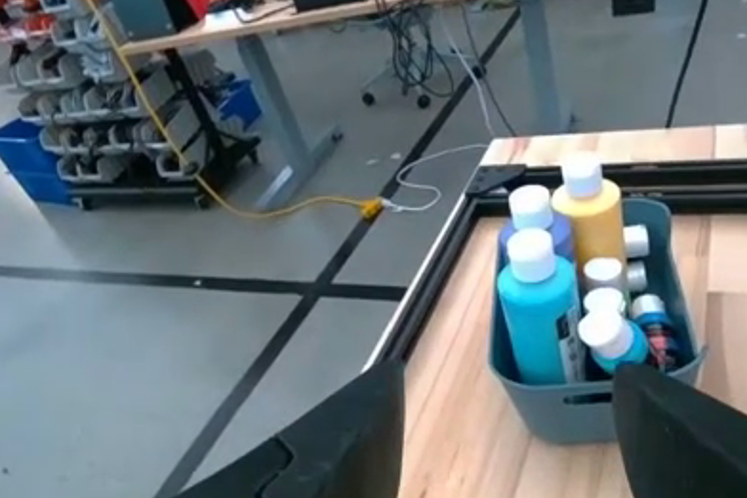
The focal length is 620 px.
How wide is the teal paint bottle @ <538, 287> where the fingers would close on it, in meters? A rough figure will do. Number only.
0.05
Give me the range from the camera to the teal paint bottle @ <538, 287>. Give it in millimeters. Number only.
378
